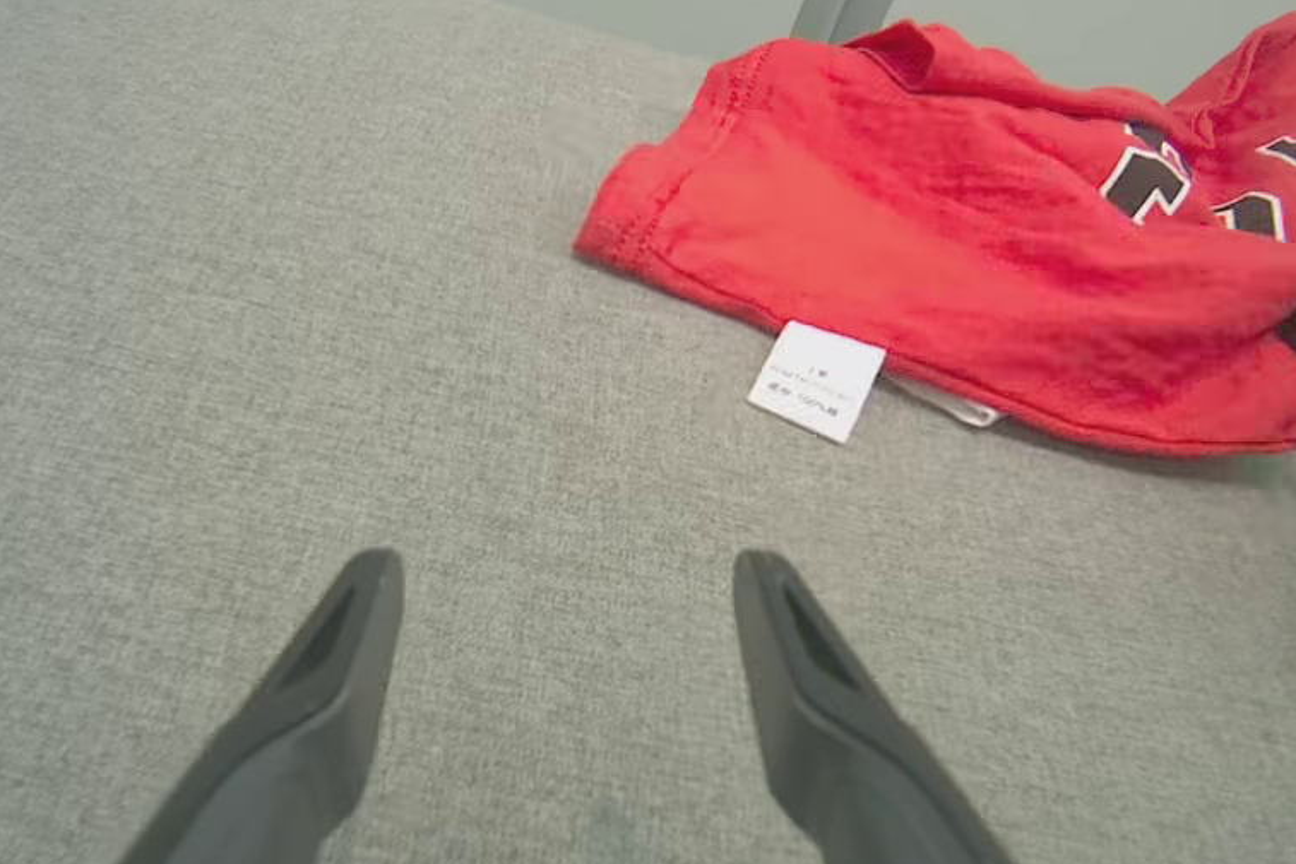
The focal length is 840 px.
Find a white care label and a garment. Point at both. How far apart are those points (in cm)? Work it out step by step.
White care label: pixel (820, 366), depth ≈ 20.7 cm
Garment: pixel (933, 204), depth ≈ 24.1 cm
Difference across the image ≈ 7.1 cm
Depth difference = 24.1 − 20.7 = 3.4 cm
Straight-line distance = √(difference across the image² + depth difference²) = √(7.1² + 3.4²) = 7.9 cm
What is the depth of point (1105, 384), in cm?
21.3
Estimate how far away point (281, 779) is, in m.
0.07
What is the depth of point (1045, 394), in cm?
21.1
